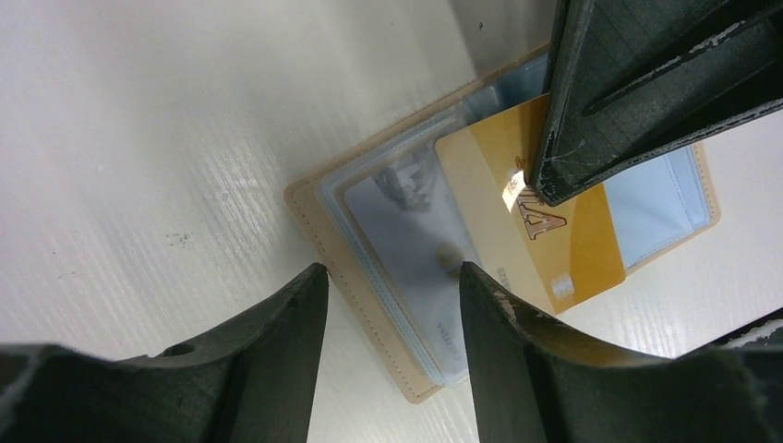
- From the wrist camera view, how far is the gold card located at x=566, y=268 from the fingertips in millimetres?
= 68
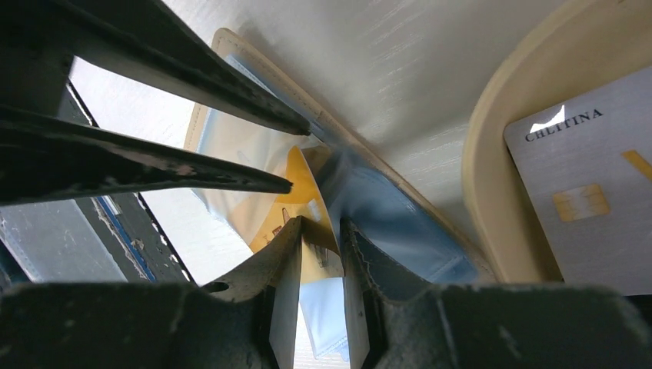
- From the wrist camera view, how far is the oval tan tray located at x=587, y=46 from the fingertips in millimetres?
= 108
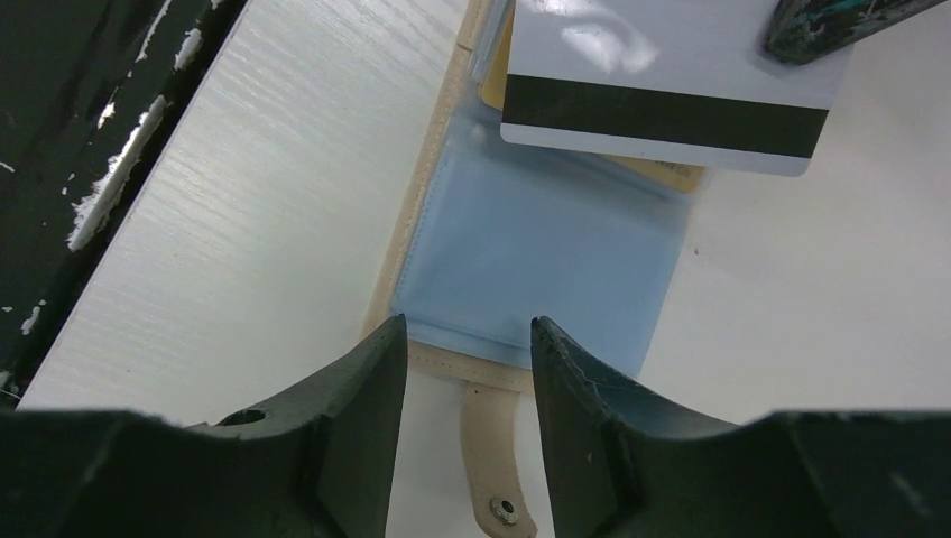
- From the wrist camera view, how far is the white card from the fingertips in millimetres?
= 84
